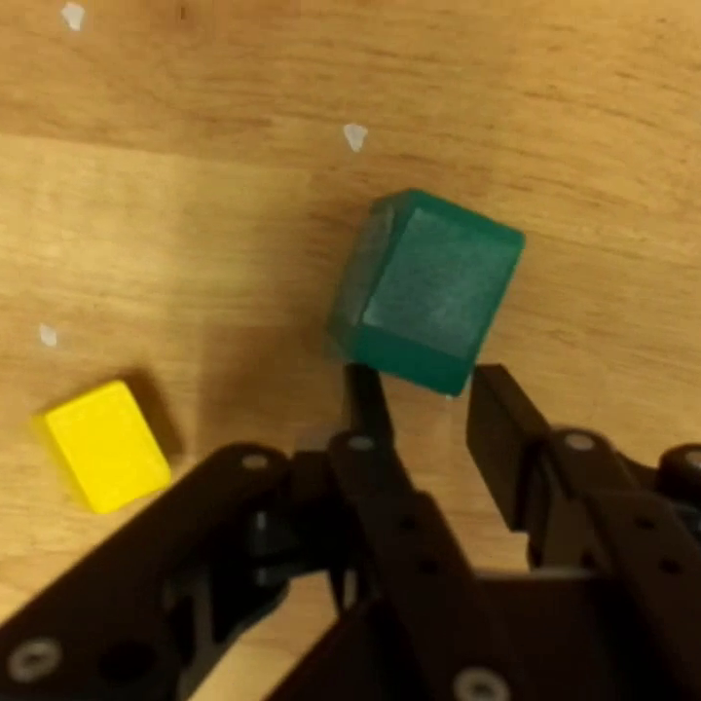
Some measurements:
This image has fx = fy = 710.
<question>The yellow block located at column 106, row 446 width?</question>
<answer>2.2 centimeters.</answer>
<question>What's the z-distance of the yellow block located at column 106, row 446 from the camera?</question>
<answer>16.8 centimeters.</answer>
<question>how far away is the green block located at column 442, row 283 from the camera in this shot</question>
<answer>14.9 centimeters.</answer>
